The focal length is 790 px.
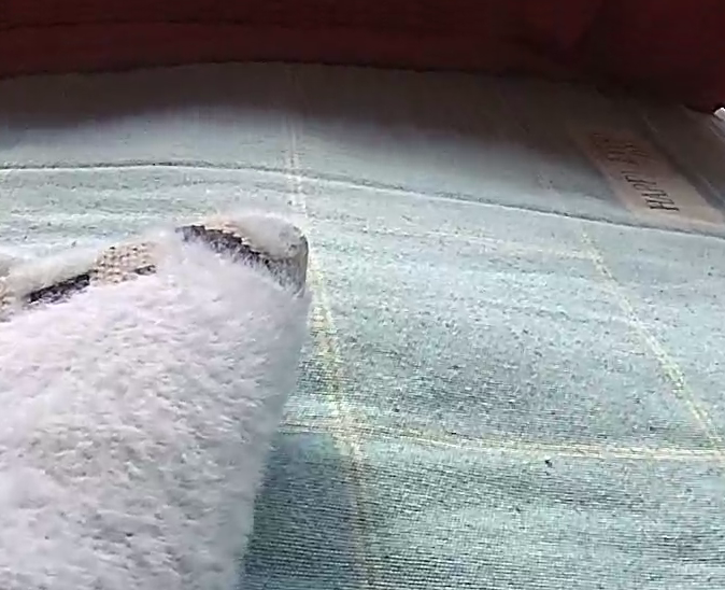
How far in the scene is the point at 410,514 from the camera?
238 millimetres

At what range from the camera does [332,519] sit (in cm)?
23.0

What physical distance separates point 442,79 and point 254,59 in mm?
145

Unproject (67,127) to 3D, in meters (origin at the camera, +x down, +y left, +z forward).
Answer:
(-0.108, 0.175, 0.464)

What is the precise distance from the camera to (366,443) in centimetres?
26.1

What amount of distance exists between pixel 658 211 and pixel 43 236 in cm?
36.0

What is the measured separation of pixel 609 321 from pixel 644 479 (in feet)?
0.34

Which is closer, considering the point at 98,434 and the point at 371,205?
the point at 98,434

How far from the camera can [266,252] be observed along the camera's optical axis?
9.52 inches

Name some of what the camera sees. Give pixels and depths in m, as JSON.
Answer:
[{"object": "bed", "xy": [631, 389], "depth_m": 0.315}]

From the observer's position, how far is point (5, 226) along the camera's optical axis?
0.36m

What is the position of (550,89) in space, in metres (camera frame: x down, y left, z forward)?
(-0.176, -0.160, 0.653)

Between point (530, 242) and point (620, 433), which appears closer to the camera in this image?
point (620, 433)

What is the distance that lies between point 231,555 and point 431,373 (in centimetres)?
15.9

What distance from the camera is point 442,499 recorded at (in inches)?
9.66

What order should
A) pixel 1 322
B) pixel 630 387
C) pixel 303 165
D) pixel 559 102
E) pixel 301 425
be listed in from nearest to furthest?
pixel 1 322, pixel 301 425, pixel 630 387, pixel 303 165, pixel 559 102

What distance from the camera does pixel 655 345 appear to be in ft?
1.15

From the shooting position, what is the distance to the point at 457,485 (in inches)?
9.92
